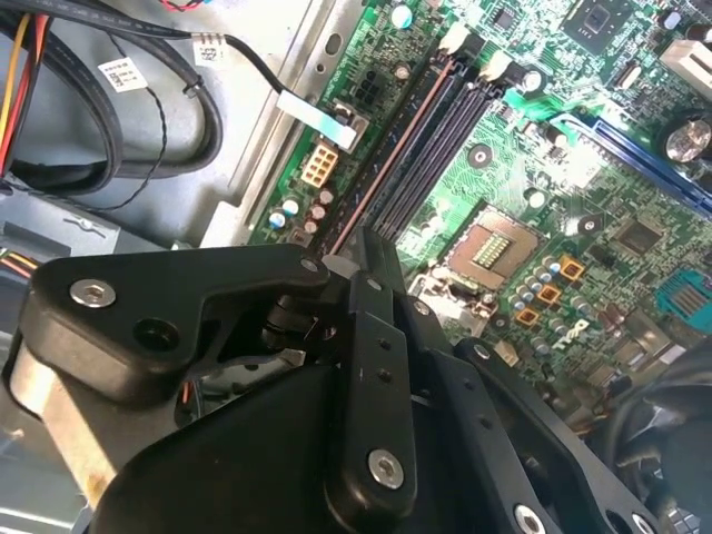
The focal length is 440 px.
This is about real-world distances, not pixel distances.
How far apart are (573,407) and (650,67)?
0.198 m

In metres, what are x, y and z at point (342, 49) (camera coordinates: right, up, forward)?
(-0.006, 0.097, 0.195)

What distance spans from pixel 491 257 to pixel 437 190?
51mm

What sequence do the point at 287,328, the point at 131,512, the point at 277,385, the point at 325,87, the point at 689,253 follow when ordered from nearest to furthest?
the point at 131,512
the point at 277,385
the point at 287,328
the point at 325,87
the point at 689,253

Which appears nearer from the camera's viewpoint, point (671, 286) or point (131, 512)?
point (131, 512)

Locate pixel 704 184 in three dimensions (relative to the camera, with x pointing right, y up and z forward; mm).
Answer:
(175, 41, 218)

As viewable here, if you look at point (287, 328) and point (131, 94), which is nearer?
point (287, 328)

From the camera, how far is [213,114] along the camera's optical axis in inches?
8.10

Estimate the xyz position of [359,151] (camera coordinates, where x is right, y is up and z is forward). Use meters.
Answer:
(0.002, 0.053, 0.205)

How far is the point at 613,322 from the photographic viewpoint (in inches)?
10.47

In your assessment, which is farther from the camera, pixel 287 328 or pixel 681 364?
pixel 681 364

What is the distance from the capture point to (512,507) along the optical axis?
6.4cm

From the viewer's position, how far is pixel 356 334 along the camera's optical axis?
9.0 centimetres

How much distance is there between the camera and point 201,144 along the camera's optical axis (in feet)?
0.715

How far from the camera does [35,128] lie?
20.8 cm

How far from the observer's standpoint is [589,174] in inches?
8.60

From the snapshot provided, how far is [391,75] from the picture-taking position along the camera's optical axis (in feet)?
0.629

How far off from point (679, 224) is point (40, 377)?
0.924 feet

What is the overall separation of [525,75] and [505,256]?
9.2cm

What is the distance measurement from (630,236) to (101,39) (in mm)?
276

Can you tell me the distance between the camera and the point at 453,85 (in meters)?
0.192

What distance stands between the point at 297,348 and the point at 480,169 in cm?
14.9

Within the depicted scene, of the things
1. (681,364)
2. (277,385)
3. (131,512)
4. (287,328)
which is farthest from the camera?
(681,364)
